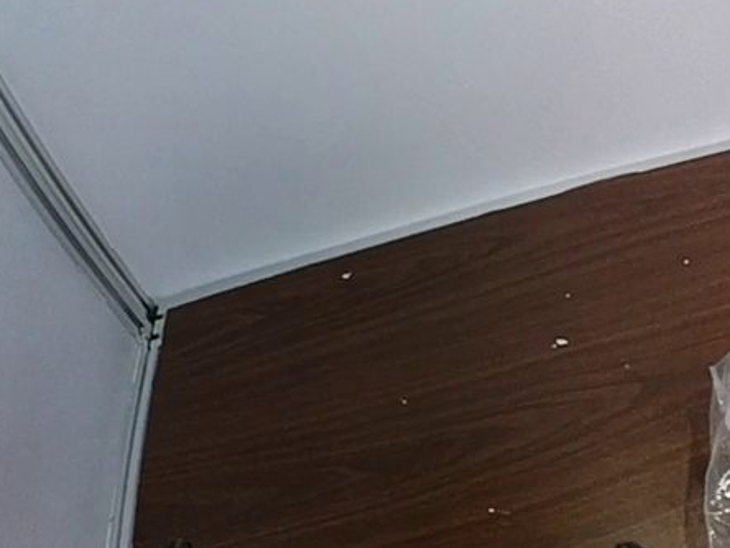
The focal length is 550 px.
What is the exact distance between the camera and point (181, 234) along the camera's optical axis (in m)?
0.553

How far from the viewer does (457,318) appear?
1.464 feet

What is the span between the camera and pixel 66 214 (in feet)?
1.644

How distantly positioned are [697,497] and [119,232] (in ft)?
1.849

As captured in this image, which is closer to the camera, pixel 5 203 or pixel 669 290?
pixel 669 290

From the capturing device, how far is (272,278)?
554 millimetres

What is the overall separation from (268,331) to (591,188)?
342 millimetres

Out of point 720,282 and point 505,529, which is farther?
point 720,282

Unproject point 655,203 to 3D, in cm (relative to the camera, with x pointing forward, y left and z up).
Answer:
(47.4, -27.5, 6.9)

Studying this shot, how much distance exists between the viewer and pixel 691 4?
42.4 cm

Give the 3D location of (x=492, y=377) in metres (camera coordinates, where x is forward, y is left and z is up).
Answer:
(0.394, -0.093, -0.076)

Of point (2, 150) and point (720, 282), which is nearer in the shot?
point (720, 282)

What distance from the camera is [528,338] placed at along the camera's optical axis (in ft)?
1.346

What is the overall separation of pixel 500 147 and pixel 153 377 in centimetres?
40.4

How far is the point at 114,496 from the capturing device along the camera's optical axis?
415 millimetres

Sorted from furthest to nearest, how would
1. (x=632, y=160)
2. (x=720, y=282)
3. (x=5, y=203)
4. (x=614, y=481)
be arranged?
(x=632, y=160) > (x=5, y=203) > (x=720, y=282) > (x=614, y=481)

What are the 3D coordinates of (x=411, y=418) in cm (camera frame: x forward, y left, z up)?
(39.1, -3.4, -10.5)

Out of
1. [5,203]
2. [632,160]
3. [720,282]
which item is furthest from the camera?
[632,160]

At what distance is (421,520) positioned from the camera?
330 mm

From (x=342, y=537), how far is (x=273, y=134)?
1.134ft

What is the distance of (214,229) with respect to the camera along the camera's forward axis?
0.553 metres

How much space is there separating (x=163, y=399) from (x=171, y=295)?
155 mm

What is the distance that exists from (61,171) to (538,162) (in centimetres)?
47.7
